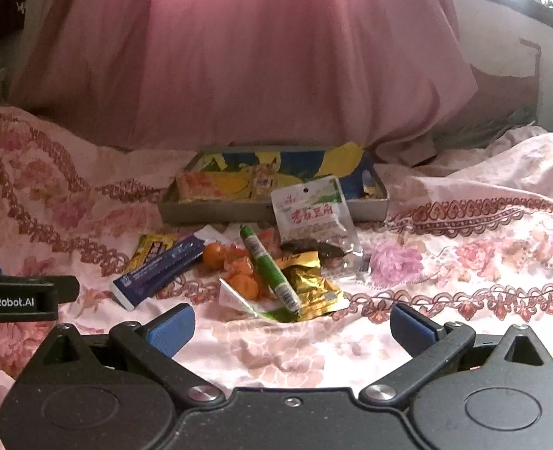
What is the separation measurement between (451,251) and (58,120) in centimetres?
126.1

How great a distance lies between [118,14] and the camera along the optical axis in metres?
0.686

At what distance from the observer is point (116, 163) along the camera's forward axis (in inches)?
26.25

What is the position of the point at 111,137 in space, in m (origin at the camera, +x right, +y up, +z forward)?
(-0.565, 0.298, 0.889)

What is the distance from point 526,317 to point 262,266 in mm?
335

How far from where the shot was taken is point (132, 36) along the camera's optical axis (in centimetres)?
74.3

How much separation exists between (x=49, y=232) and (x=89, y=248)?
137 mm

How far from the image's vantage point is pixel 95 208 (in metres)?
0.508

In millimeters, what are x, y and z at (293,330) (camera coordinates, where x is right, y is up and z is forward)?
(15, -100, 277)

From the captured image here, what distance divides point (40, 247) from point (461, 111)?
1.050 m

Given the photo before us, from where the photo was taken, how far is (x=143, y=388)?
0.055 m

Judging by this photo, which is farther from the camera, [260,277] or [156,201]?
[156,201]

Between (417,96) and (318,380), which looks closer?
(318,380)

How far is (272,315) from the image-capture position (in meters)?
0.305

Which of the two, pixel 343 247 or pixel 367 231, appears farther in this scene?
pixel 367 231

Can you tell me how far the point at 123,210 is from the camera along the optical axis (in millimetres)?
498

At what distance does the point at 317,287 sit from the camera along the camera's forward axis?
33.3 centimetres

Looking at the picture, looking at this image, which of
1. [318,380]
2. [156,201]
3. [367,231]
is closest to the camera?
[318,380]

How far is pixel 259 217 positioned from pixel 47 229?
407 mm

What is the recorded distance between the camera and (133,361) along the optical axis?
0.230 feet

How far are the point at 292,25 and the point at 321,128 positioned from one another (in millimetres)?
289

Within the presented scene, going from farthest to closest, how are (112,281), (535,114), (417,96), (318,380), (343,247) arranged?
(535,114)
(417,96)
(343,247)
(112,281)
(318,380)

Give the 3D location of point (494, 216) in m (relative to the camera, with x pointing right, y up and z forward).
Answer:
(0.352, 0.016, 0.398)
